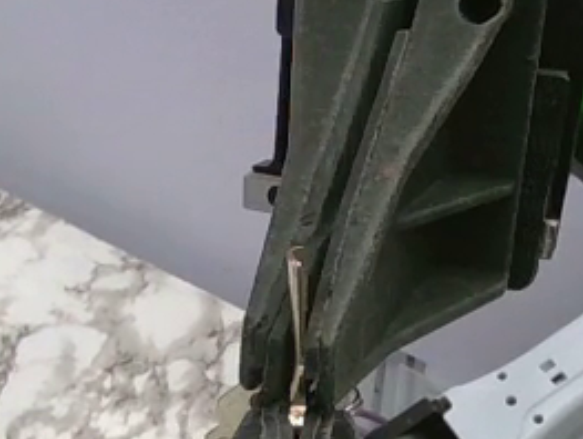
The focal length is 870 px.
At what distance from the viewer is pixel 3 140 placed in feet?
2.579

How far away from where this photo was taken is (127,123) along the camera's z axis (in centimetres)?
76.2

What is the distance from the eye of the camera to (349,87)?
0.534ft

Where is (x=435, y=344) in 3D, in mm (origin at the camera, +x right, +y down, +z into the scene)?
(137, 119, 813)

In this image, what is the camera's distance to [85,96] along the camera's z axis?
0.758 metres

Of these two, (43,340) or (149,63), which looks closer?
(43,340)

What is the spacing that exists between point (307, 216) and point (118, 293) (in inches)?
23.26

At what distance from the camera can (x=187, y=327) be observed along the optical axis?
28.44 inches

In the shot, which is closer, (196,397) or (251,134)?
(196,397)

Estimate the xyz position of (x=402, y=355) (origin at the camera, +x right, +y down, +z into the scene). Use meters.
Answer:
(0.107, 0.132, 0.827)

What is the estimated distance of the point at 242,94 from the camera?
2.418 feet

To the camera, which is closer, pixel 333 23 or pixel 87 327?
pixel 333 23

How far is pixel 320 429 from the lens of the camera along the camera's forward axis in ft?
0.414

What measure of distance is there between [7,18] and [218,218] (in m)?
0.235

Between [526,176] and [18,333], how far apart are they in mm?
507

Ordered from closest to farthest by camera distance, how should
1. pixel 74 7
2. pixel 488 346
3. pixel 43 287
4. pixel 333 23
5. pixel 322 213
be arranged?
1. pixel 322 213
2. pixel 333 23
3. pixel 43 287
4. pixel 74 7
5. pixel 488 346

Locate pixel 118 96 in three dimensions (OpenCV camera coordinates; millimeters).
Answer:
(-144, -101, 755)

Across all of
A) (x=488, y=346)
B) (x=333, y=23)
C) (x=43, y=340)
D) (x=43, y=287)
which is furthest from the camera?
(x=488, y=346)

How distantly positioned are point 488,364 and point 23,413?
17.16 inches

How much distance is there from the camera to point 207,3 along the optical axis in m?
0.714

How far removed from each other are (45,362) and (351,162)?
0.506 metres

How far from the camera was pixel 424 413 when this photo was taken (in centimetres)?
48.5

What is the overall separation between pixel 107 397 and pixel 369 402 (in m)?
0.239
